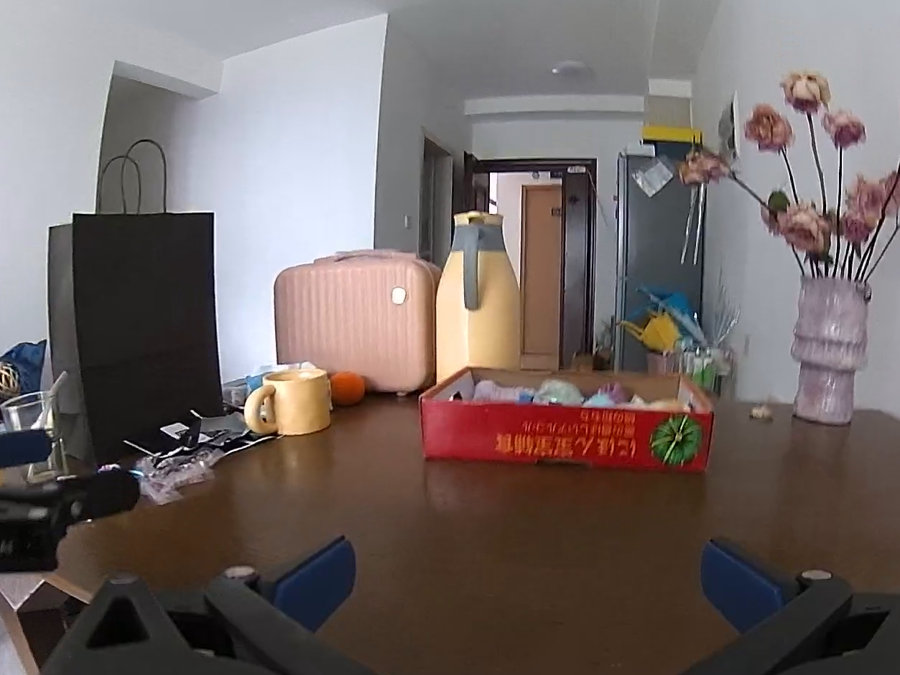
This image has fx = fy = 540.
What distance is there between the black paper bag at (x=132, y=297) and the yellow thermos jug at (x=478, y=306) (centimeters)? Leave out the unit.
51.7
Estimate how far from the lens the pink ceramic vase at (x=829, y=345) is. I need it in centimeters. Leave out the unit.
76.3
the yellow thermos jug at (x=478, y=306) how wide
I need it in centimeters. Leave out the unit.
13.2
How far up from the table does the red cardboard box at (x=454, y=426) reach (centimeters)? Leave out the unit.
6.9
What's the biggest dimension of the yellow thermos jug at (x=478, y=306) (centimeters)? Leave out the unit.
24.6
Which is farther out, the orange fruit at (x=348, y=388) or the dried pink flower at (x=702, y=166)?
orange fruit
